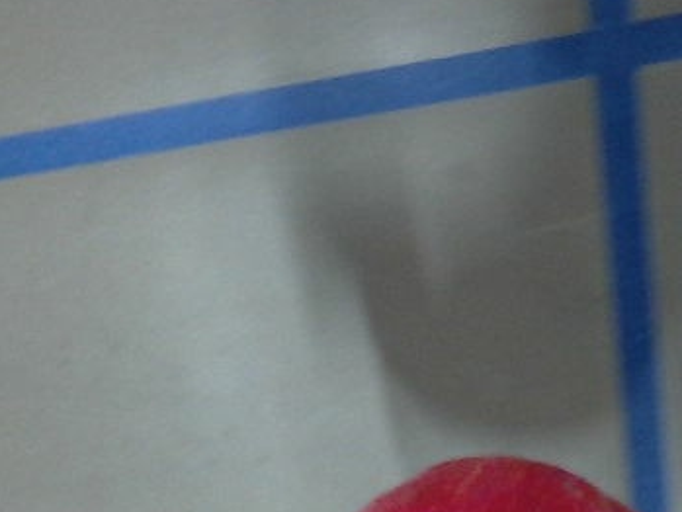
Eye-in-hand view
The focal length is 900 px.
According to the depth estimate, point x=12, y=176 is 0.234 m from the camera.
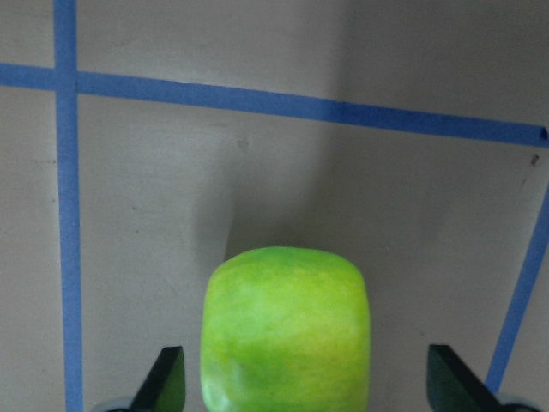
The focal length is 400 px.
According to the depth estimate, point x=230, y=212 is 0.200 m from the camera.
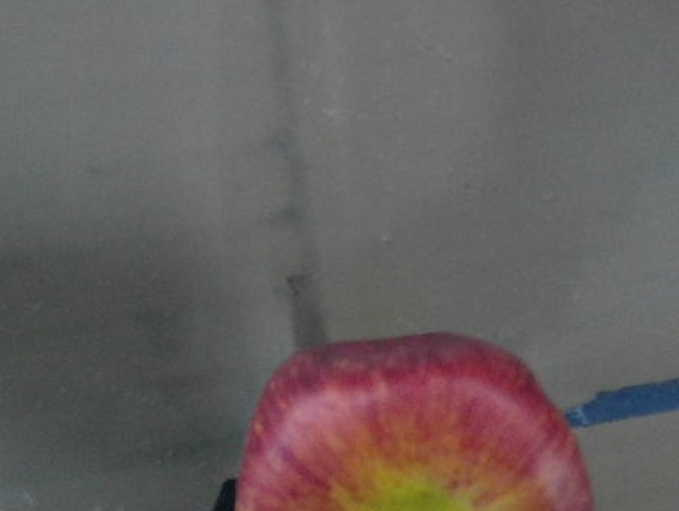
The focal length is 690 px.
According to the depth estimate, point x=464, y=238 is 0.192 m from the camera.
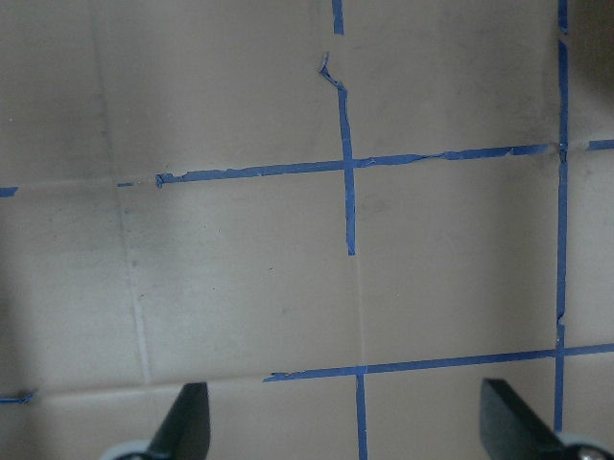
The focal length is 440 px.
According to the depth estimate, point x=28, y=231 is 0.483 m from the camera.
